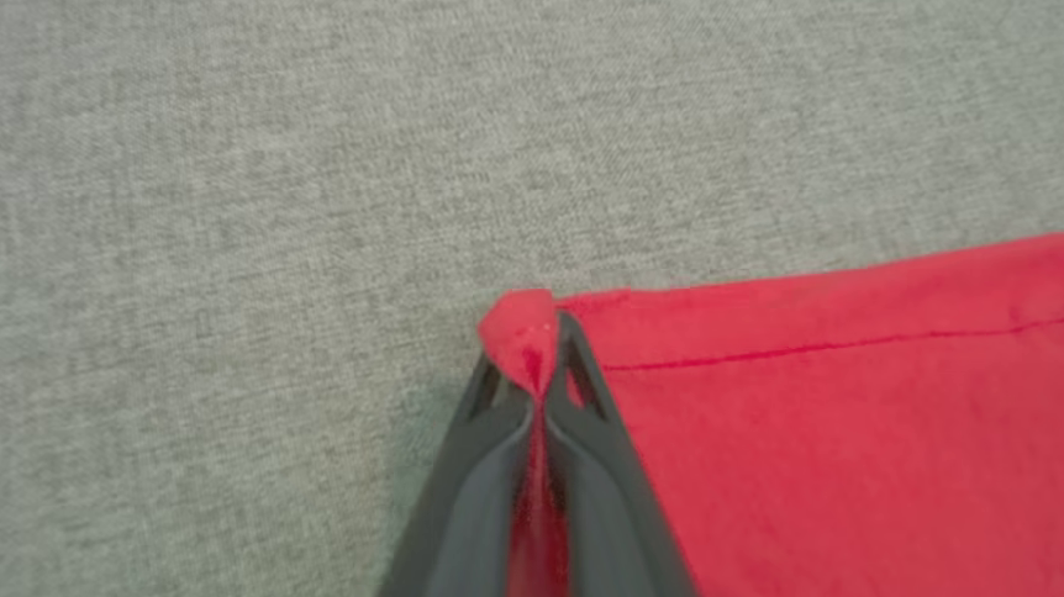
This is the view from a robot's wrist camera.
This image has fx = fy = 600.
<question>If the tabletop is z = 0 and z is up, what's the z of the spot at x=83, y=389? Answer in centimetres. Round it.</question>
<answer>0</answer>
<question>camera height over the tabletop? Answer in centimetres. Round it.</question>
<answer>10</answer>
